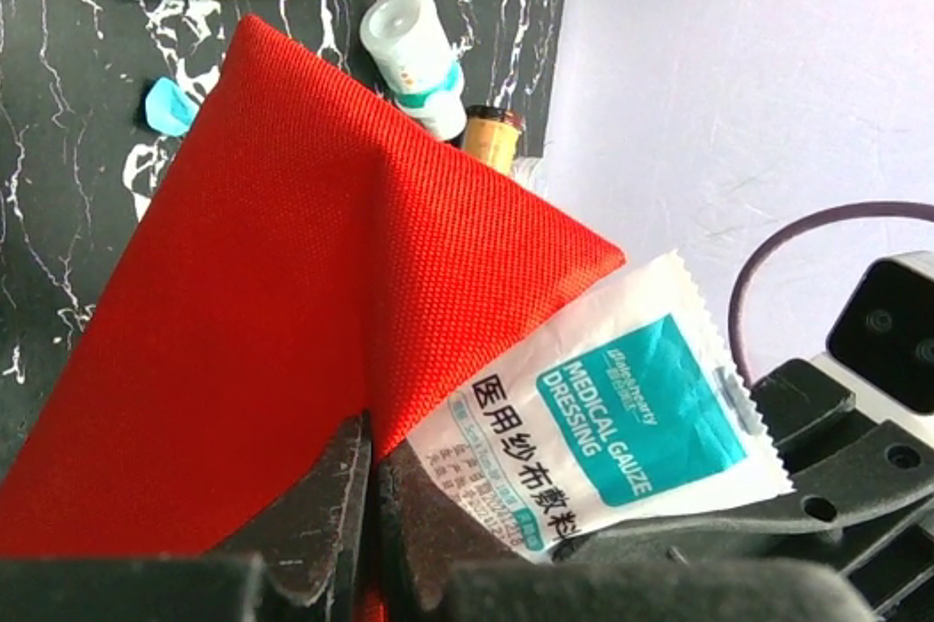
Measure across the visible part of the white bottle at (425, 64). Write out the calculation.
Physical span ≈ 4.4 cm
Endpoints: (386, 80), (454, 53)
Span in pixels = √((454 − 386)² + (80 − 53)²) = 73 px
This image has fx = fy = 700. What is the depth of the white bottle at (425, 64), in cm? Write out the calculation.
Depth = focal length × physical span / span in pixels = 700 × 4.4 / 73 = 42.2 cm
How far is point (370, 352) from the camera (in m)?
0.143
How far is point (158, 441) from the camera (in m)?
0.165
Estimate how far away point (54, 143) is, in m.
0.264
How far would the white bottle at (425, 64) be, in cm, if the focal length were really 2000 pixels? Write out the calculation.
Depth = focal length × physical span / span in pixels = 2000 × 4.4 / 73 = 120.5 cm
